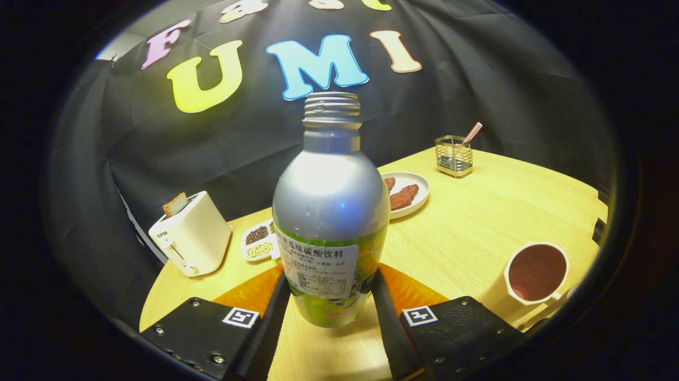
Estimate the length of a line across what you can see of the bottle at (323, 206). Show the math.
True span: about 5.5 cm
Edge pixels: (274, 195), (388, 222)
Span in pixels = sqrt((388 - 274)^2 + (222 - 195)^2) = 117 px
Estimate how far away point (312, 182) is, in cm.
7.9
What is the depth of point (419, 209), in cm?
36.8
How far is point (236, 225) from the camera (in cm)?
52.6
